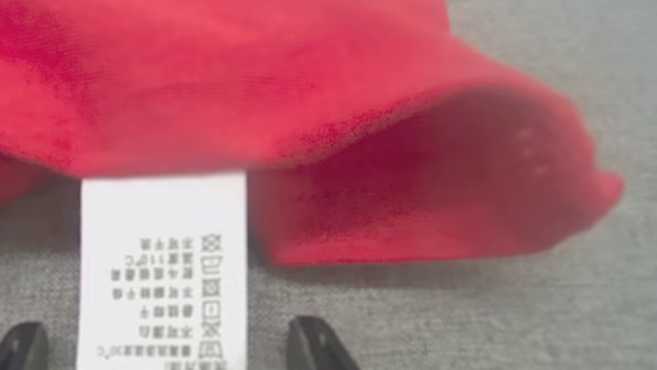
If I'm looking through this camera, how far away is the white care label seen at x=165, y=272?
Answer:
86 mm
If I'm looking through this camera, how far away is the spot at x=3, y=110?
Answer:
84 mm
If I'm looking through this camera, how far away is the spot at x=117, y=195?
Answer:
87 mm
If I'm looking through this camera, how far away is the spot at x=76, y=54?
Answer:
88 mm
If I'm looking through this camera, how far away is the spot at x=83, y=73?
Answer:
88 mm
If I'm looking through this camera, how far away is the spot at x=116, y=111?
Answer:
88 mm
